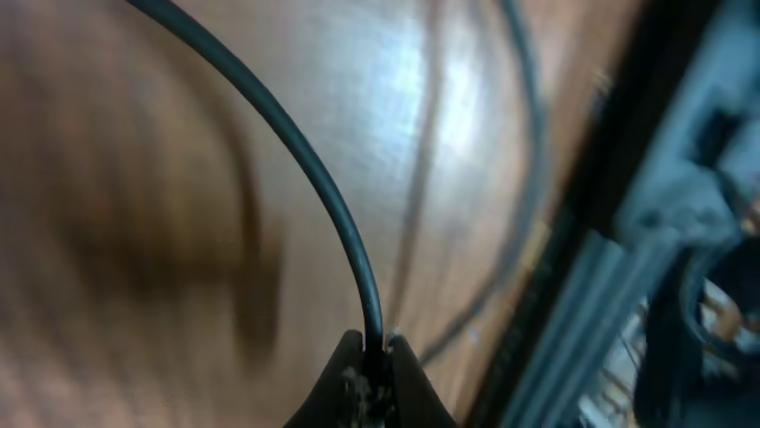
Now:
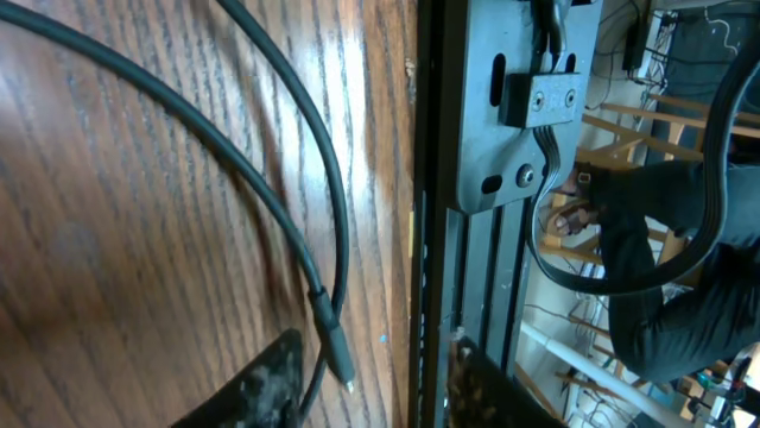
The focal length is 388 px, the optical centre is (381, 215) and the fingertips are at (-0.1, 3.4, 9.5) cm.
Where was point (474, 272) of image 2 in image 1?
[589, 303]
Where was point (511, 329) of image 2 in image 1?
[593, 368]
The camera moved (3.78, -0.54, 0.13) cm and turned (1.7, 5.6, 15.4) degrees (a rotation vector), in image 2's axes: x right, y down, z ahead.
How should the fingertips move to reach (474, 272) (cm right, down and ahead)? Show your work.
Same point in image 1: (589, 303)
Lens distortion: small
Without the rotation = (589, 303) rotated by (-1.7, -5.6, -15.4) degrees = (560, 259)
Shift in x = 560 − 474 = 86 px
Pixels from centre = 560 − 381 = 179 px
Depth = (focal length × move right − pixels from centre × move ahead) / shift = (388 × 3.78 − 179 × 0.13) / 86 = (1466.64 − 23.27) / 86 = 1443.37 / 86 = 16.8 cm
Right of the camera = (x − centre x) × depth / focal length = (474 − 381) × 16.8 / 388 = 4.0 cm
Down from the camera = (y − centre y) × depth / focal length = (272 − 215) × 16.8 / 388 = 2.5 cm
Offset = (right, down, depth) − fingertips = (4.0, 2.5, 16.8) − (-0.1, 3.4, 9.5) = (4.1, -0.9, 7.3) cm
Between the fingers? no
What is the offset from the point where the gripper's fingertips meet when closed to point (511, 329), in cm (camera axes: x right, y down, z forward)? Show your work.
Same point in image 1: (593, 368)
Lens distortion: small
Without the rotation = (593, 368) rotated by (-1.7, -5.6, -15.4) degrees = (581, 318)
Shift in x = 581 − 511 = 70 px
Pixels from centre = 581 − 381 = 200 px
Depth = (focal length × move right − pixels from centre × move ahead) / shift = (388 × 3.78 − 200 × 0.13) / 70 = (1466.64 − 26) / 70 = 1440.64 / 70 = 20.6 cm
Right of the camera = (x − centre x) × depth / focal length = (511 − 381) × 20.6 / 388 = 6.9 cm
Down from the camera = (y − centre y) × depth / focal length = (329 − 215) × 20.6 / 388 = 6.1 cm
Offset = (right, down, depth) − fingertips = (6.9, 6.1, 20.6) − (-0.1, 3.4, 9.5) = (7.0, 2.7, 11.1) cm
Between the fingers? no
